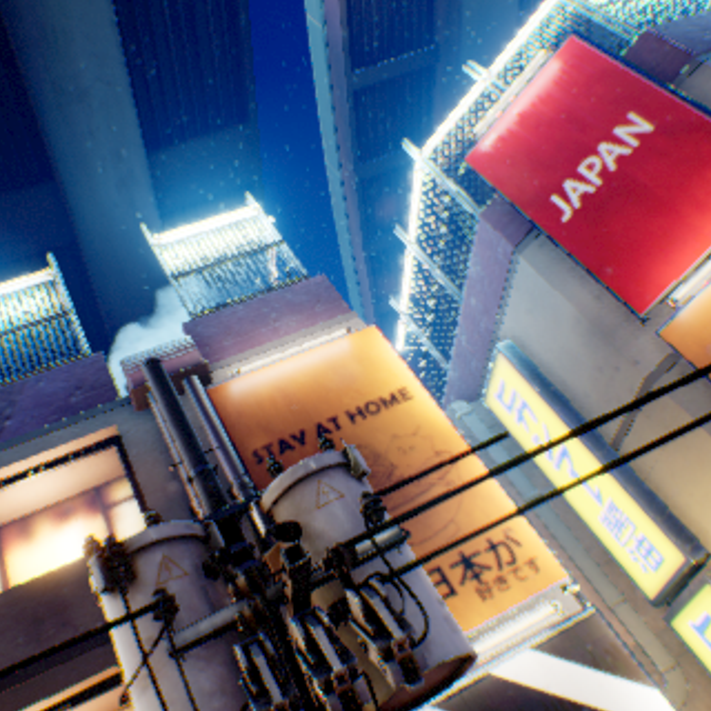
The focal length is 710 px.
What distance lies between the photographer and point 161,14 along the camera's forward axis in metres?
20.2

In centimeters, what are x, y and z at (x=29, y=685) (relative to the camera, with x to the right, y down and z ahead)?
(-335, 338, 717)

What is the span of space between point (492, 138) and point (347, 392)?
560 centimetres

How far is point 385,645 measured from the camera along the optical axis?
338 cm

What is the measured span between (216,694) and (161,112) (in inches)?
839

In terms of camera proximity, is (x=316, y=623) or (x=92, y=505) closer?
(x=316, y=623)

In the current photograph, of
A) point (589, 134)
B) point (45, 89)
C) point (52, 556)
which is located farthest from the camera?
point (45, 89)

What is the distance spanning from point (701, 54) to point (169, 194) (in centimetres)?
1751

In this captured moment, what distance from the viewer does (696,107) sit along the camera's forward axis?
10.4 meters

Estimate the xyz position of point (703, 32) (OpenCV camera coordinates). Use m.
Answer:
(5.35, -5.01, 11.24)

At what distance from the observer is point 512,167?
39.2 feet

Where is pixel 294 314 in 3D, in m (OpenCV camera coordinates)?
(-0.95, -0.63, 10.80)

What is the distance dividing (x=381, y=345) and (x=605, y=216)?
12.9ft

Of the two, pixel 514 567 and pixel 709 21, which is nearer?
pixel 514 567

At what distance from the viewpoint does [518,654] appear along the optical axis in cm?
742

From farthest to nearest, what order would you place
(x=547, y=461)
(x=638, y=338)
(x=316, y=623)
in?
(x=547, y=461), (x=638, y=338), (x=316, y=623)

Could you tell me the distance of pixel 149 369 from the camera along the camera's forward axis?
6.77 metres

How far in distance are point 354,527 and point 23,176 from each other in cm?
2042

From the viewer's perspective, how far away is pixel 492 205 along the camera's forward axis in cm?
1230

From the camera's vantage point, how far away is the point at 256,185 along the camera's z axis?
2584cm

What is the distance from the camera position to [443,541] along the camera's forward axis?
820cm

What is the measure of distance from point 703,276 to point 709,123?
7.24ft

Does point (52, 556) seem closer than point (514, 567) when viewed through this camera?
No
